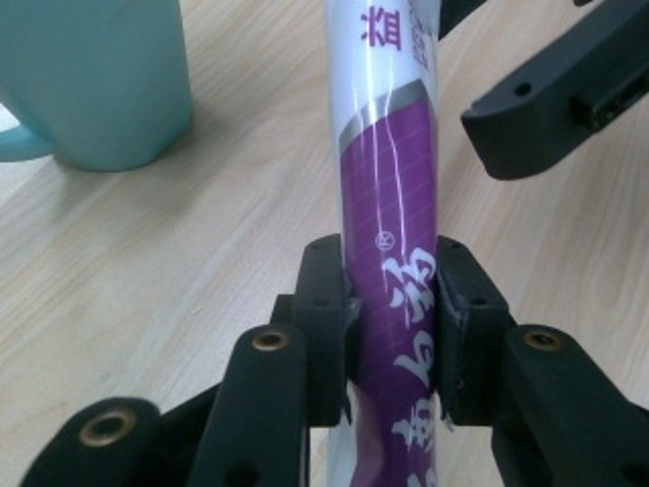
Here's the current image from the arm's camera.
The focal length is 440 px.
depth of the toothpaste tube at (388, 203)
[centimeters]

7.5 centimeters

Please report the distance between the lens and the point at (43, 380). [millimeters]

165 millimeters

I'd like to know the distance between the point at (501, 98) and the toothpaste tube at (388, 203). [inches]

1.3 inches

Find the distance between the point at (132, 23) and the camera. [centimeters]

15.3 centimeters

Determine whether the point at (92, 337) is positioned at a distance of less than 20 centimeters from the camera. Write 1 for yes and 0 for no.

1

